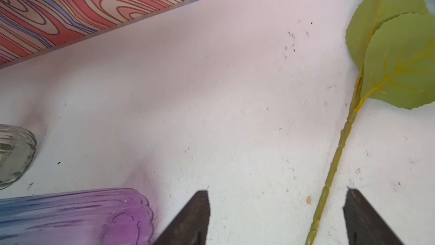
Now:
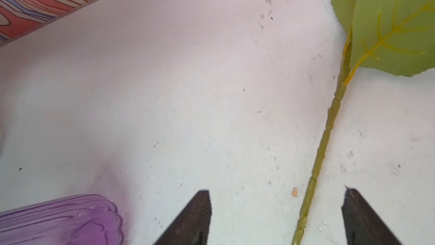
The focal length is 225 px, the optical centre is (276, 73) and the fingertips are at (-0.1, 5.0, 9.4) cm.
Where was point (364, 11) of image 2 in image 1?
[373, 53]
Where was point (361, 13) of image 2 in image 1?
[371, 54]
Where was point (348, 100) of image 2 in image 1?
[358, 124]
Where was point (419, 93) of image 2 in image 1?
[417, 123]
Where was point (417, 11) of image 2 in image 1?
[416, 57]
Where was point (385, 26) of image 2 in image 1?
[391, 67]
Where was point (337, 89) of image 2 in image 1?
[349, 115]
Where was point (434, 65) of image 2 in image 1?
[430, 101]
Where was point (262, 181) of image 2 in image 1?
[280, 189]
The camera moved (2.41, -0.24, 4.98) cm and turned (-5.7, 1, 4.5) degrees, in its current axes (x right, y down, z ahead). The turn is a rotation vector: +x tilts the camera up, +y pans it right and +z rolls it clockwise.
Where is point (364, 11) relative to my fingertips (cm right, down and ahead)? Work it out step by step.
Same point in image 1: (373, 53)
Lens distortion: small, but non-square pixels can throw off triangulation
Depth by eye ≈ 20.7 cm
Right of the camera ≈ 8.1 cm
Down from the camera ≈ -5.3 cm
From the fingertips = (right, down, depth) - fingertips = (8.1, -5.3, 20.7) - (-0.1, 5.0, 9.4) = (8.2, -10.3, 11.3) cm
Between the fingers? no
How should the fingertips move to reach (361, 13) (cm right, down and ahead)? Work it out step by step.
Same point in image 1: (371, 54)
Lens distortion: small, but non-square pixels can throw off triangulation
Depth by eye ≈ 20.7 cm
Right of the camera ≈ 7.8 cm
Down from the camera ≈ -5.2 cm
From the fingertips = (right, down, depth) - fingertips = (7.8, -5.2, 20.7) - (-0.1, 5.0, 9.4) = (7.9, -10.2, 11.3) cm
Between the fingers? no
